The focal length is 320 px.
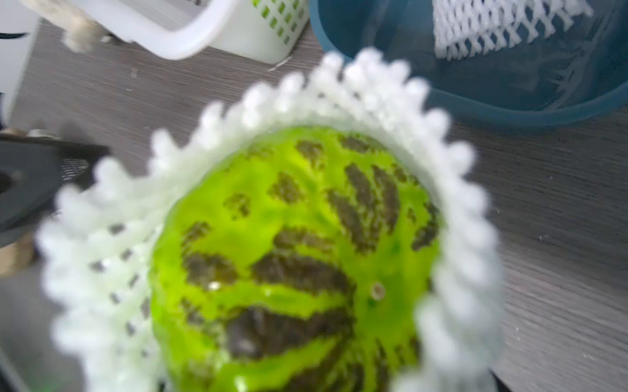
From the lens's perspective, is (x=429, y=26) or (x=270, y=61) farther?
(x=270, y=61)

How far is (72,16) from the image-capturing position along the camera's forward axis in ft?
1.048

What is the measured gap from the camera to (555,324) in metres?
0.165

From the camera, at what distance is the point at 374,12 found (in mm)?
208

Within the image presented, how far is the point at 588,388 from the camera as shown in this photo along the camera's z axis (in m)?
0.158

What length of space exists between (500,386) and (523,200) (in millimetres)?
136

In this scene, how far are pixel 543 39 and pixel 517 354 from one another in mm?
166

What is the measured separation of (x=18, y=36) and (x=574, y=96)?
69.0cm

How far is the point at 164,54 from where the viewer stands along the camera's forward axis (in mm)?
171

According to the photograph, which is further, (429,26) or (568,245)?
(429,26)

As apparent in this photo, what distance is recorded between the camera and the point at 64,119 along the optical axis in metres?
0.418

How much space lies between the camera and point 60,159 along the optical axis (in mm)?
131

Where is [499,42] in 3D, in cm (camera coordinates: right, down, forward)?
(10.6, -8.2, 17.0)

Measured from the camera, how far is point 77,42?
13.11 inches

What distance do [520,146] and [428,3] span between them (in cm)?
10.7

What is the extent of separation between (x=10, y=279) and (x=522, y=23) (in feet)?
1.970

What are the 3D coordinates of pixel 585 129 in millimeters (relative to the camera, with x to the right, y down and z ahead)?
(149, -34, 164)

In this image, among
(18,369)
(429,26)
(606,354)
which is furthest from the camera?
(18,369)

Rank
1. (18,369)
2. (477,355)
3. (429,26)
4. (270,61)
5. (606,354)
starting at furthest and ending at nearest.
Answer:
(18,369) > (270,61) > (429,26) > (606,354) > (477,355)

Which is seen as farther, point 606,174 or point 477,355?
point 606,174

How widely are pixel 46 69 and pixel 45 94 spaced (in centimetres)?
3.7

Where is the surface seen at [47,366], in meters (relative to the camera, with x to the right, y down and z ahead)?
(-0.291, 0.172, 0.372)

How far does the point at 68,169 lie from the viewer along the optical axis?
0.434ft
